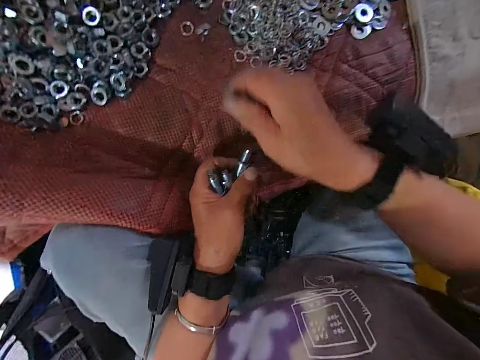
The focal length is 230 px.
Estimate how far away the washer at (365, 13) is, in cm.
28.1
